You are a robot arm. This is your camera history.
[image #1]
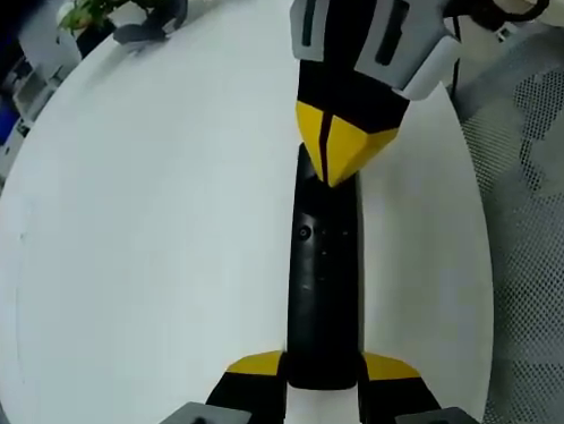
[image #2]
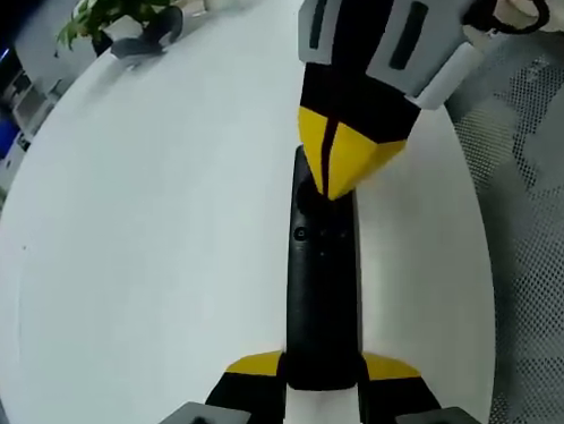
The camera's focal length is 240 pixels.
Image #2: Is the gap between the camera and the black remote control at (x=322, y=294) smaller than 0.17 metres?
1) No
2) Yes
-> 2) Yes
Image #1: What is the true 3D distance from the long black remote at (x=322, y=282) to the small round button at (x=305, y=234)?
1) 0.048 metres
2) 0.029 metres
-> 2) 0.029 metres
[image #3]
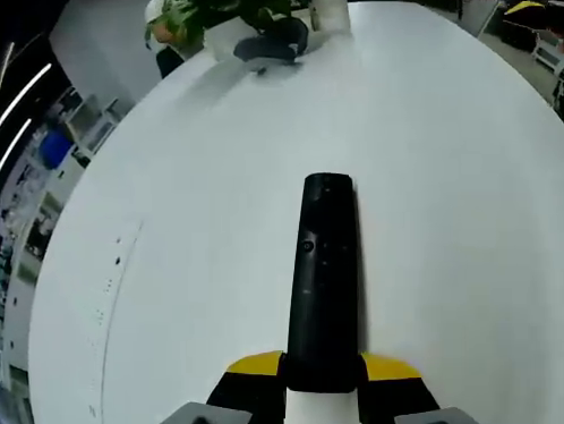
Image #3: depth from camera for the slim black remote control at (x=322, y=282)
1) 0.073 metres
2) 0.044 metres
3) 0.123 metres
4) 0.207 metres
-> 3) 0.123 metres
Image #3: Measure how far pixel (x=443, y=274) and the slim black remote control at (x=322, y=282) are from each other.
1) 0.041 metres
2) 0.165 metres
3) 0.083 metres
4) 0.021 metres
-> 3) 0.083 metres
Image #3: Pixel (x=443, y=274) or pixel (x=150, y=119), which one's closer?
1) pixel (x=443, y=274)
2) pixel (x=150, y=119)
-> 1) pixel (x=443, y=274)
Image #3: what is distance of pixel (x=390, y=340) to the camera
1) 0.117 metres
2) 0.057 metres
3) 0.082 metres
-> 1) 0.117 metres
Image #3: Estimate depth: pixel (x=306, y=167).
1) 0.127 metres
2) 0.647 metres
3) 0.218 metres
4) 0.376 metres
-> 3) 0.218 metres
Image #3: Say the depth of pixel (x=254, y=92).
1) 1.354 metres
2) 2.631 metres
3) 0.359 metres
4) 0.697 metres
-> 3) 0.359 metres
